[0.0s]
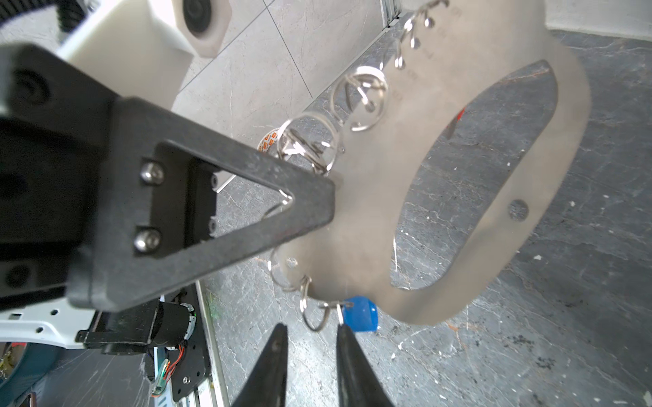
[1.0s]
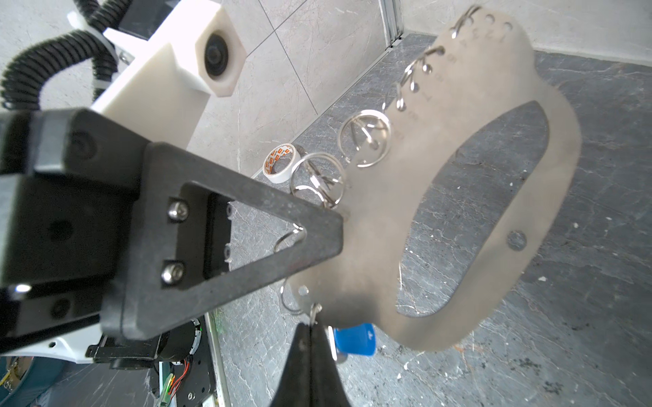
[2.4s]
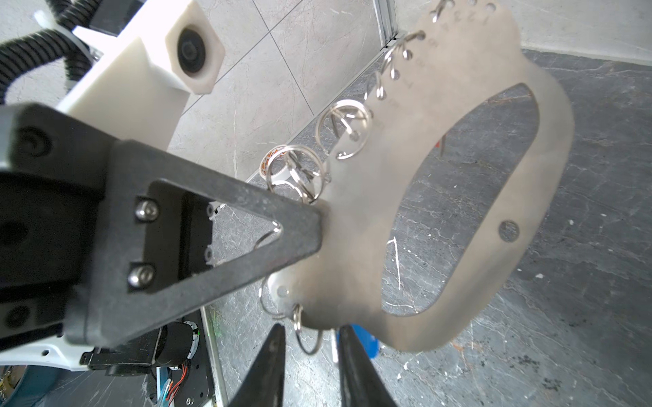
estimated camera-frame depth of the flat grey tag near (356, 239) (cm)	9.2
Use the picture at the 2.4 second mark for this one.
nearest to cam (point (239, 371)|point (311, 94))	point (239, 371)
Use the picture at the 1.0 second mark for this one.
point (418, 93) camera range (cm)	10.0
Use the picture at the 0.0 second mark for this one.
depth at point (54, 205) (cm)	6.7
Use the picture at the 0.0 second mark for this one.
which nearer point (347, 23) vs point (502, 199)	point (502, 199)
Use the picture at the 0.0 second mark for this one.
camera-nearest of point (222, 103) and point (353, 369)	point (353, 369)
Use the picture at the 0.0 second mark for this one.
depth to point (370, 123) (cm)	9.1
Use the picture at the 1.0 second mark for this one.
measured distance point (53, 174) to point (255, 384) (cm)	36.8
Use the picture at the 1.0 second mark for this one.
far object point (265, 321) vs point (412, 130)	point (265, 321)
